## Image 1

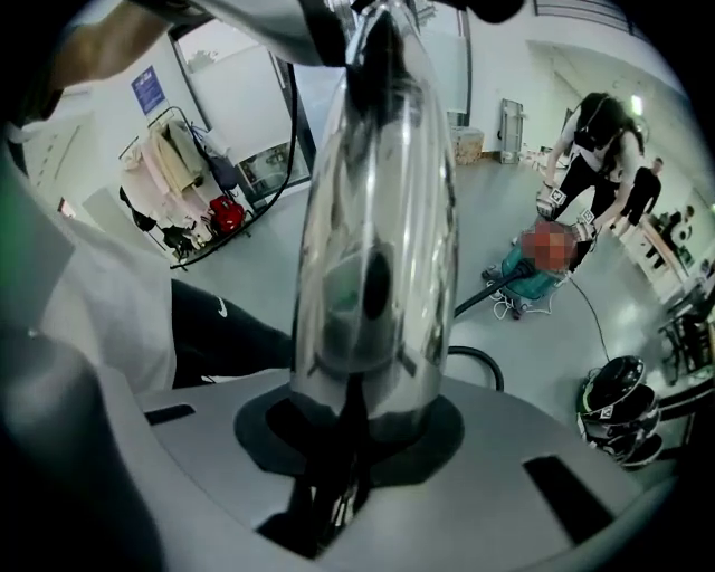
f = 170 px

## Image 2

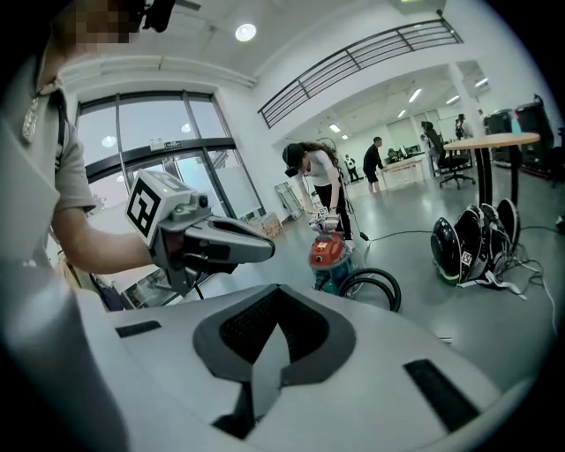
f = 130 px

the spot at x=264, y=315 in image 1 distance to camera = 1.04 m
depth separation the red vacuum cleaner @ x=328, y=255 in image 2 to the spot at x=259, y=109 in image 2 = 2.88 m
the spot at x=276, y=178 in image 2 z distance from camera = 3.85 m
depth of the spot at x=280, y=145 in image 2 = 4.09 m
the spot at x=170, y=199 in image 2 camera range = 0.13 m
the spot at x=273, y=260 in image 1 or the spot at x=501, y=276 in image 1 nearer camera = The spot at x=501, y=276 in image 1
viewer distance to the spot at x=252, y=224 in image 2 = 3.03 m
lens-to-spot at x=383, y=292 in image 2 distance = 0.73 m
